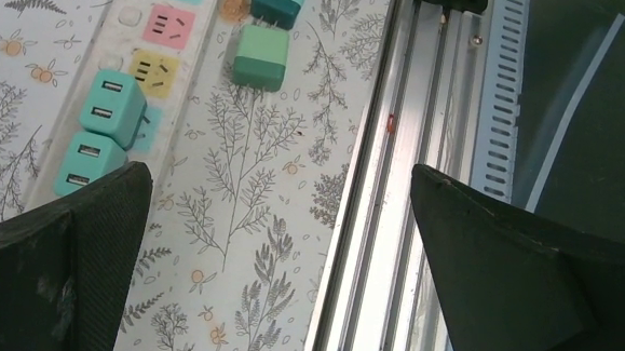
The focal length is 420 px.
the blue USB block at pixel (112, 111) grip opening = 3.8 cm.
the blue USB block at pixel (112, 111) ↔ the plug at pixel (93, 156) distance = 2.9 cm.
distant one of the plug at pixel (93, 156), the white power strip at pixel (151, 39) = The white power strip.
camera-to-blue USB block at pixel (112, 111) distance = 25.7 cm.
